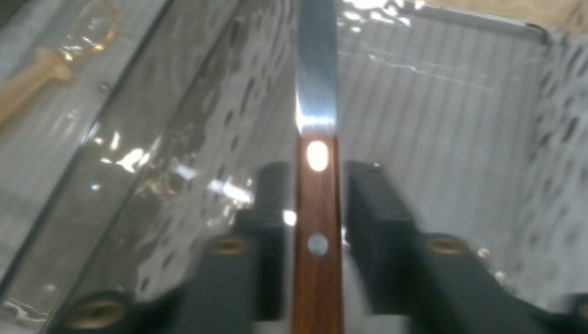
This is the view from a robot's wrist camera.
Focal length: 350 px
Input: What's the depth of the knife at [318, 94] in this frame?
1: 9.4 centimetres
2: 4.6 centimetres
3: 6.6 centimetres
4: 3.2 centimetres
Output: 1
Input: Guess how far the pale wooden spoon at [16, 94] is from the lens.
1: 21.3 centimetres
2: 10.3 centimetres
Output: 1
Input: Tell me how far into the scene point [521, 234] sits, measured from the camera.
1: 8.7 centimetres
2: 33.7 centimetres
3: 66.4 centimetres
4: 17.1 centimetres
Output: 4
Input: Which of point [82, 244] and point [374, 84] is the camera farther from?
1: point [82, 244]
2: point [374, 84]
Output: 2
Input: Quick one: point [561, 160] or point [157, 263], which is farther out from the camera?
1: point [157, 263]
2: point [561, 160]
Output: 2
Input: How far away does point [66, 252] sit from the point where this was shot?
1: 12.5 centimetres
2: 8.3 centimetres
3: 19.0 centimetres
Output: 1
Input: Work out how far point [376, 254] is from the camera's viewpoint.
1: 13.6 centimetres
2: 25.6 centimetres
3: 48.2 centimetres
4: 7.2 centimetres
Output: 4
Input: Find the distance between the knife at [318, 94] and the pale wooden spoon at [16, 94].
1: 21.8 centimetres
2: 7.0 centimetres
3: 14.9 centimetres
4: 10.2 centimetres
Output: 1
